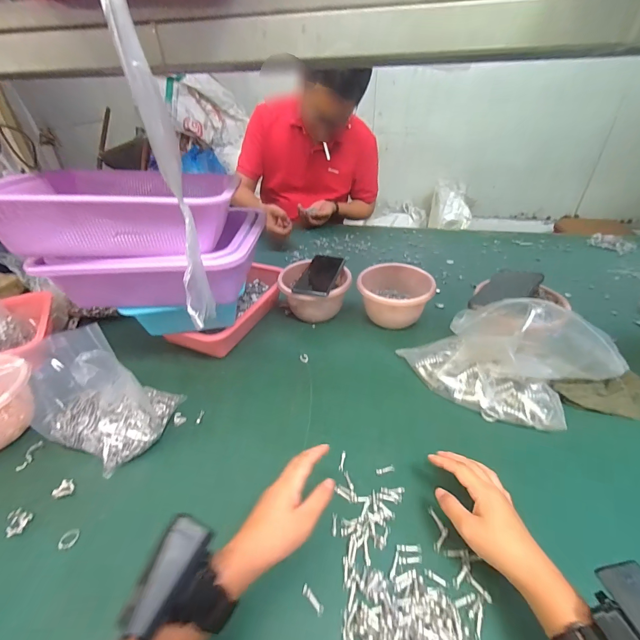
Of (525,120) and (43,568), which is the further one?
(525,120)

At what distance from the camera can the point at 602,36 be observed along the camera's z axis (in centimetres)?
24.7

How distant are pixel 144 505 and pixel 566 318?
57.8 centimetres

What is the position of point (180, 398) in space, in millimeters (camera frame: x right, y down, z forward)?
(-226, 127, 529)

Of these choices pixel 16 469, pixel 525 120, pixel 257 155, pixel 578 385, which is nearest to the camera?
pixel 16 469

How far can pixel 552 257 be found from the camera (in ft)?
2.84

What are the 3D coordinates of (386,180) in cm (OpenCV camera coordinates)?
(38.0, -79.2, 185.2)

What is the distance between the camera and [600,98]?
1418 mm

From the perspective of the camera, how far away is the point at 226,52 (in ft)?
0.99

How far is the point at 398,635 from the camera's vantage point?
28.6cm

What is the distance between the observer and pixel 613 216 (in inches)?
66.65

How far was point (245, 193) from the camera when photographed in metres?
1.07

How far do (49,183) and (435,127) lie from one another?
168.1 centimetres

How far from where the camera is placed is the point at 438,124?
1613mm

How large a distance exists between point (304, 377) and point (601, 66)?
5.974 feet

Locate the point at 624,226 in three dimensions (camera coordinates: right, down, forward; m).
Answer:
(1.587, -0.487, 1.698)

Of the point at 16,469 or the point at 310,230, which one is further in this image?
the point at 310,230

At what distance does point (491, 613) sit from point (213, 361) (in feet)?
1.69

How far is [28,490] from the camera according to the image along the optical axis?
41.2 cm

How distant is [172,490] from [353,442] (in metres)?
0.24

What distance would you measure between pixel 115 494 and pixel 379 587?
32.9 cm

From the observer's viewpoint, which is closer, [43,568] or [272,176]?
[43,568]

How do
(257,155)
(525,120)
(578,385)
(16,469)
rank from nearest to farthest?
(16,469) < (578,385) < (257,155) < (525,120)
